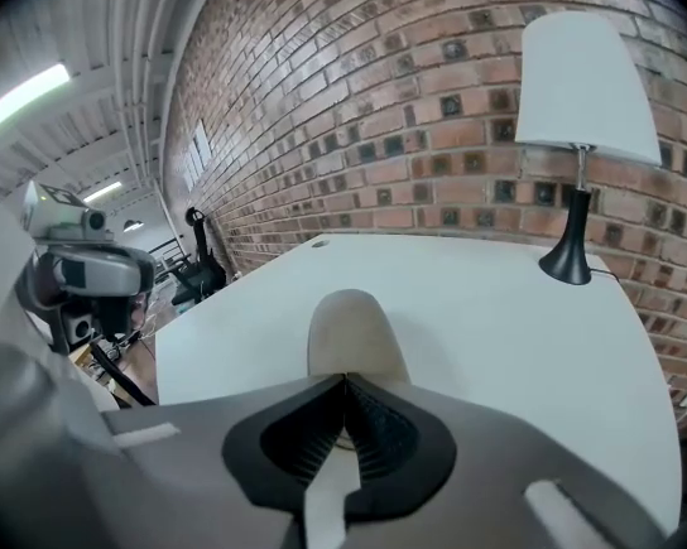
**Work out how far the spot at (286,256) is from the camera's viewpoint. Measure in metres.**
about 0.569 metres

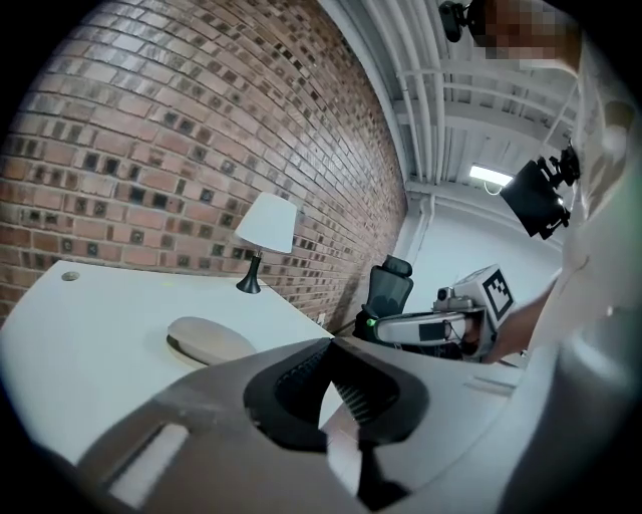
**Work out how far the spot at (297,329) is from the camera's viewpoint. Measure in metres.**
about 0.433 metres

